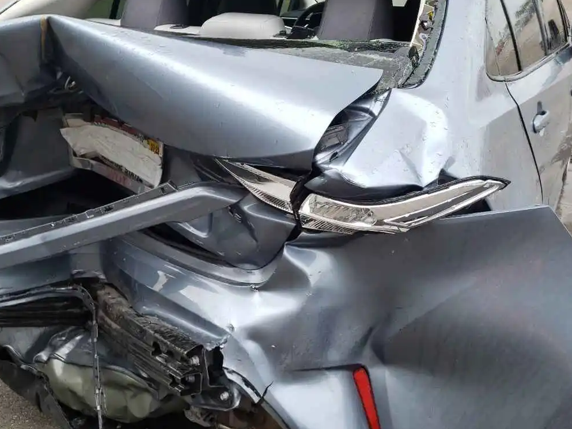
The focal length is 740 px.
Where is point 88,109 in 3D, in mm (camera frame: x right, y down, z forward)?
(-590, -313, 2203)

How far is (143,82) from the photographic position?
5.76 ft

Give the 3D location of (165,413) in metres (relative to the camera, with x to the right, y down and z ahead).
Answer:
(-0.35, 0.58, 2.10)

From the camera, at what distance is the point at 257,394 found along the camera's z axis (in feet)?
5.62

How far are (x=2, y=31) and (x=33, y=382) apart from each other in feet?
3.35

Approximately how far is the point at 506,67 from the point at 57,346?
5.71 ft

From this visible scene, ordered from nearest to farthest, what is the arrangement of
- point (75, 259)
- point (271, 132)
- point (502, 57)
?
point (271, 132)
point (75, 259)
point (502, 57)

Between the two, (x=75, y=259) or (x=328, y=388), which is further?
(x=75, y=259)

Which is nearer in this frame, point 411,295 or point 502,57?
point 411,295

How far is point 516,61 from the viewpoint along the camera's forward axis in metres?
2.75

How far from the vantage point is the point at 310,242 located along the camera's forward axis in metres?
1.73

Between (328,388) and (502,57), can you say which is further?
(502,57)

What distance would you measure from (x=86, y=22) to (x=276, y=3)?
2.35 metres

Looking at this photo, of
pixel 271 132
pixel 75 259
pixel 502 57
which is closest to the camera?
pixel 271 132

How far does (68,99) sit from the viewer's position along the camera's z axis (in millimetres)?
2203

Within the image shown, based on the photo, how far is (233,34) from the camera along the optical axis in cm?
286

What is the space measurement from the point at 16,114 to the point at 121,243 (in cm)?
55

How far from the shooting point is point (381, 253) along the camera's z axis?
1726 mm

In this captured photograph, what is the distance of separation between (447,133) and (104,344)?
3.64 ft

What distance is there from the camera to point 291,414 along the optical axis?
171 centimetres

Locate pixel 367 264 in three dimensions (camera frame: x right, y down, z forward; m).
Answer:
(0.19, 0.12, 1.73)

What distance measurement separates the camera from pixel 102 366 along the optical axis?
81.4 inches

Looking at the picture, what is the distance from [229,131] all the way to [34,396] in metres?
1.09
